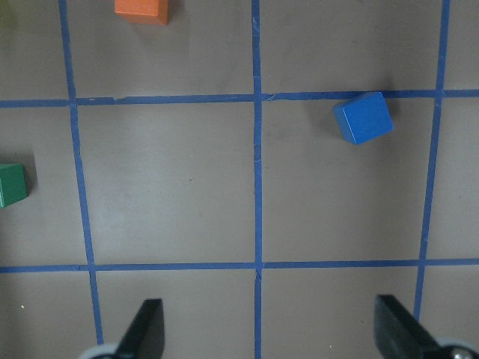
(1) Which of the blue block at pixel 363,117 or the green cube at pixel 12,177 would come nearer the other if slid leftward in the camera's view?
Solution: the blue block
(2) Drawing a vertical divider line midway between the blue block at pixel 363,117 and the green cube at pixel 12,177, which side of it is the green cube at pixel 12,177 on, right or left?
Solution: left
